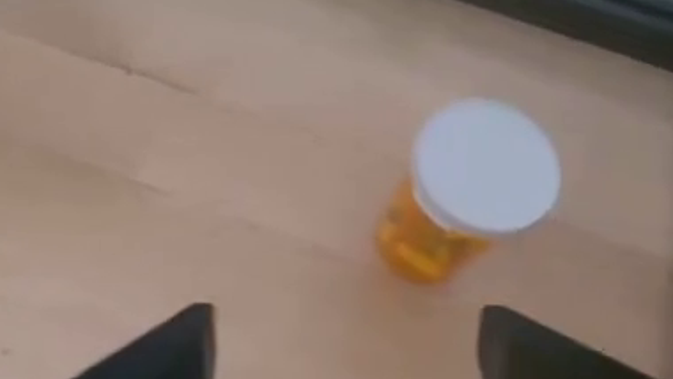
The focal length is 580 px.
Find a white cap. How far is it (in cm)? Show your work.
Location: (486, 156)
Edge pixels: (413, 167), (558, 167)
Size in the image = 558 - 413 = 145 px
Actual size ≈ 4.7 cm
Distance from the camera = focal length × actual size / size in the image = 580 × 4.7 / 145 = 18.8 cm
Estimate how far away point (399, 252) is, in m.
0.213
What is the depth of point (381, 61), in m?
0.265
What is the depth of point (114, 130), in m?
0.240
